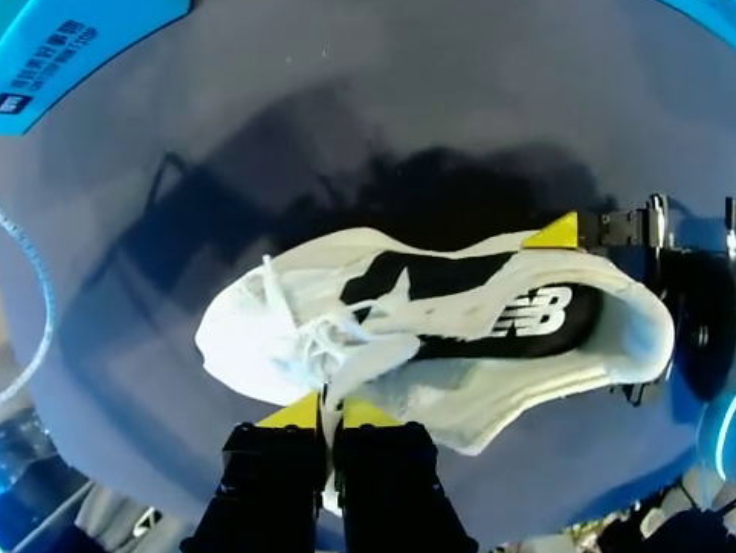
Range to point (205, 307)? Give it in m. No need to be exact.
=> 0.25 metres
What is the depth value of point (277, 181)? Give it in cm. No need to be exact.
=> 22 centimetres
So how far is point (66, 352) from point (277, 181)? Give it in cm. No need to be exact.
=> 40 centimetres
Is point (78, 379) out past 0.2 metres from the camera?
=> yes
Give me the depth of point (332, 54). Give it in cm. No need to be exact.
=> 19 centimetres
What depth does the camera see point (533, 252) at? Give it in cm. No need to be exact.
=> 16 centimetres
